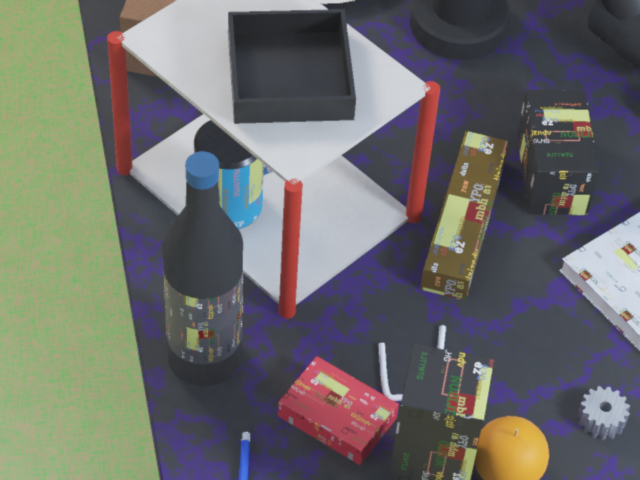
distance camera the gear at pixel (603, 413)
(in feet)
5.6 ft
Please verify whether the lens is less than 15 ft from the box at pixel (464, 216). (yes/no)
Yes
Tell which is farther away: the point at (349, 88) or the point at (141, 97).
The point at (141, 97)
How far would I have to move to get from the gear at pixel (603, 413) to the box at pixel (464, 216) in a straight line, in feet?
0.9 ft
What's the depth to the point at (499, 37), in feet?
6.7 ft
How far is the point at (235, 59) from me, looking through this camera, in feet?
5.6 ft
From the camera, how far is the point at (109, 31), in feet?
6.7 ft
